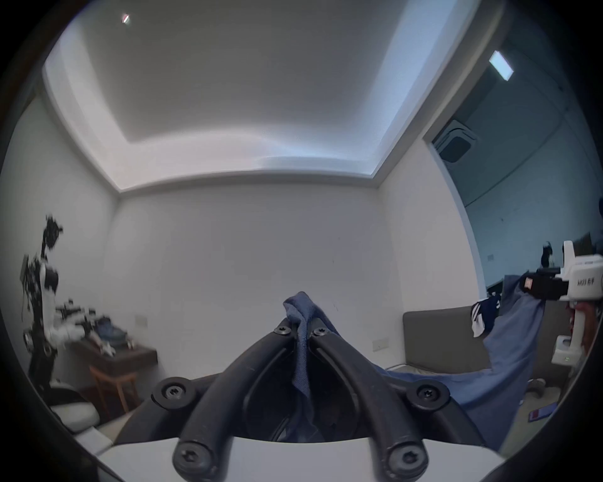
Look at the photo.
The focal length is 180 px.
* **nearer item, the surface at <295, 356> vs the surface at <204, 245>:** surface at <295, 356>
* **the surface at <274, 157> observed depth (m):** 1.71
* **camera-nearest of the surface at <255, 193> and the surface at <340, 116>:** surface at <340, 116>
* **closer: the surface at <358, 171> or the surface at <248, 286>:** surface at <248, 286>
* **the surface at <274, 157> to the surface at <248, 286> straight line (m):** 1.29
